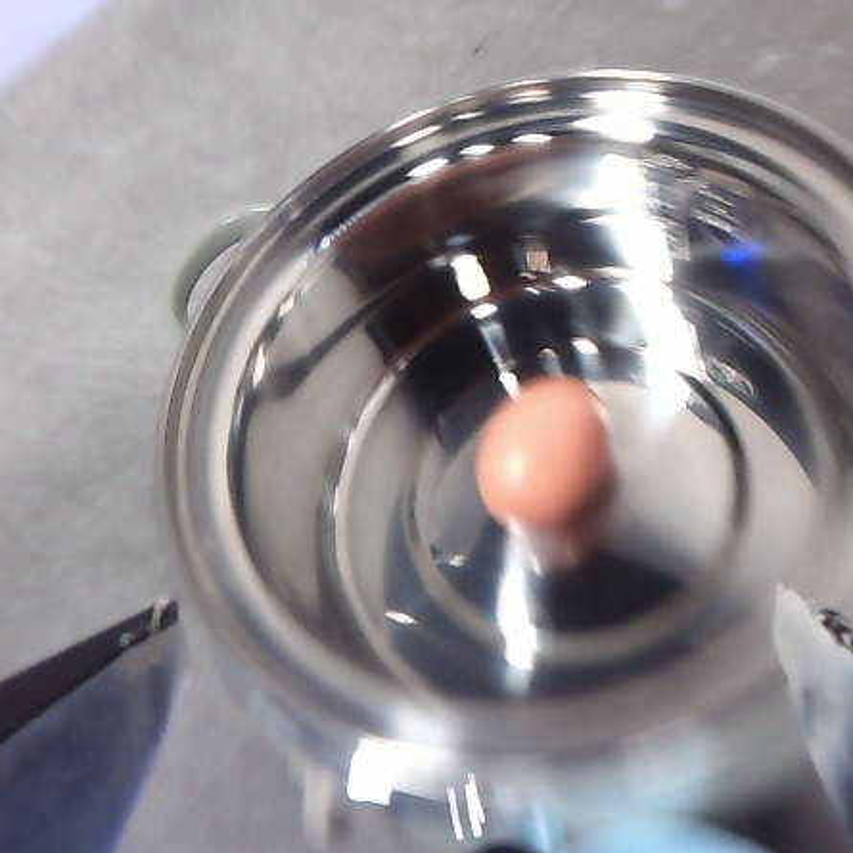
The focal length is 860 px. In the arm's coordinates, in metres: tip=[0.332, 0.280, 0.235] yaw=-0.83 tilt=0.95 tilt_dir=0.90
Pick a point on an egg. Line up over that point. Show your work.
Egg: pixel (543, 457)
Going straight down, the gripper lands at: (559, 748)
Offset right in the picture ≈ -0.007 m
Offset up in the picture ≈ 0.104 m
Picture right, in the arm's axes = (cos(yaw), sin(yaw)) = (cos(-0.83), sin(-0.83)) = (0.675, -0.738)
Picture up, in the arm's axes = (-sin(yaw), cos(yaw)) = (0.738, 0.675)
Move = offset right × picture right + offset up × picture up = -0.007 × (0.675, -0.738) + 0.104 × (0.738, 0.675) = (0.072, 0.075) m
Goal = tip + move = (0.332, 0.280) + (0.072, 0.075) = (0.404, 0.355) m
Length of the move = √(0.072² + 0.075²) = 0.104 m
Lined up to begin with (within 0.02 m)? 0.104 ≥ 0.02, so no
